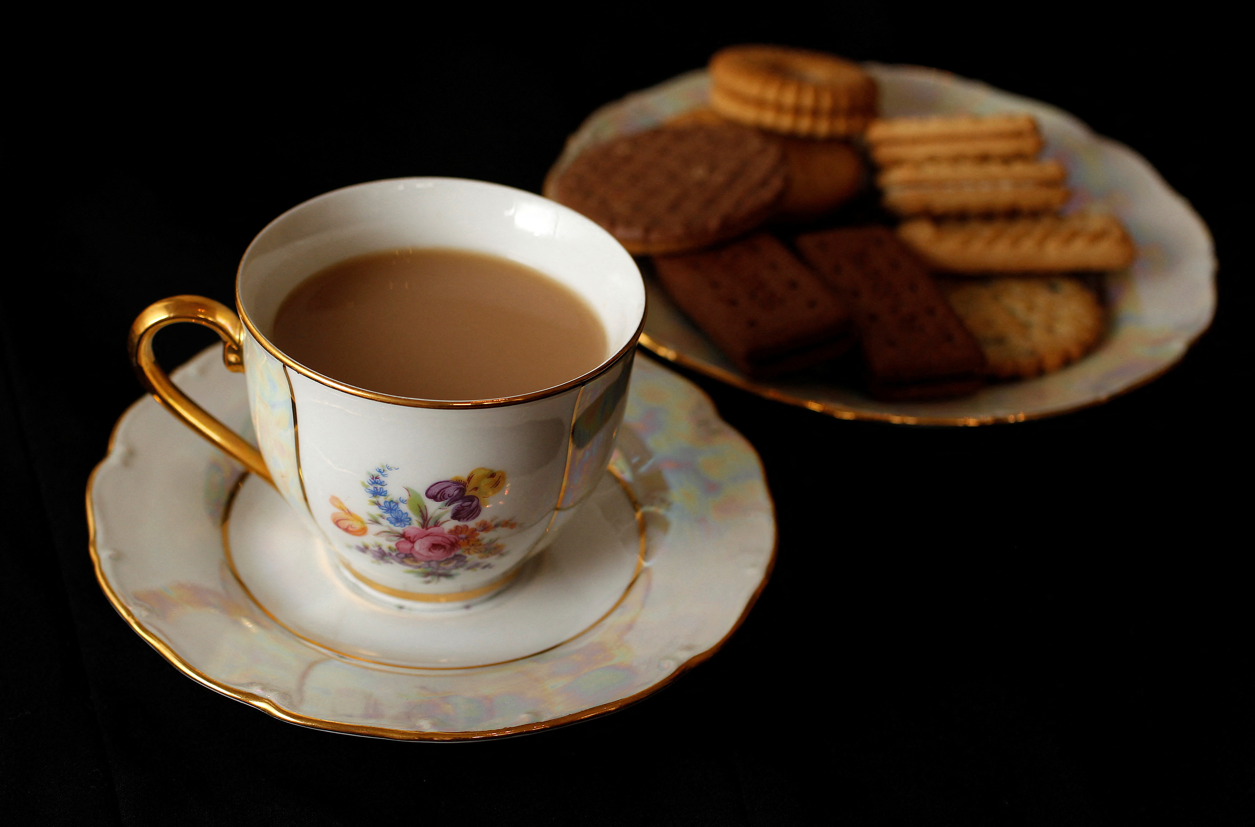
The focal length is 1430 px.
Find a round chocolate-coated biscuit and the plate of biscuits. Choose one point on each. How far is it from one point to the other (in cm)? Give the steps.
Round chocolate-coated biscuit: at (676, 185), depth ≈ 39.4 cm
Plate of biscuits: at (891, 241), depth ≈ 39.2 cm
Difference across the image ≈ 6.1 cm
Depth difference = 39.4 − 39.2 = 0.2 cm
Straight-line distance = √(difference across the image² + depth difference²) = √(6.1² + 0.2²) = 6.1 cm
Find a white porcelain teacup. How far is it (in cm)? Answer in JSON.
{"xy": [404, 450], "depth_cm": 25.7}
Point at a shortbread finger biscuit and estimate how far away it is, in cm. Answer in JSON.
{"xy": [1020, 243], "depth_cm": 40.1}
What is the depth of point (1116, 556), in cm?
33.3
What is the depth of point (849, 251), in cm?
38.8
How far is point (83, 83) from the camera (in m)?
0.425
